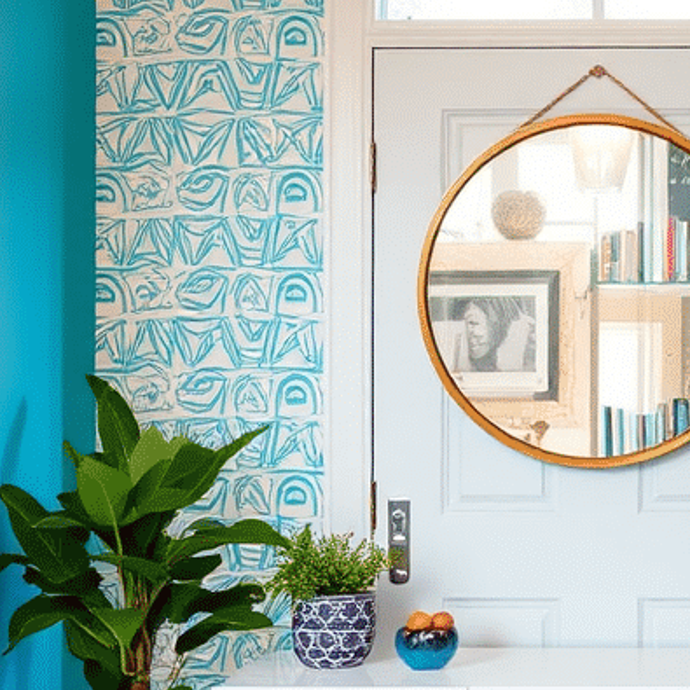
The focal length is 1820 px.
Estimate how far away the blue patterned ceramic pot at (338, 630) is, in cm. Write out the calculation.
Endpoints: (291, 630), (375, 630)
Physical span ≈ 16.0 cm
Span in pixels = 375 − 291 = 84 px
Depth = focal length × physical span ÷ span in pixels = 1820 × 16.0 ÷ 84 = 346.7 cm
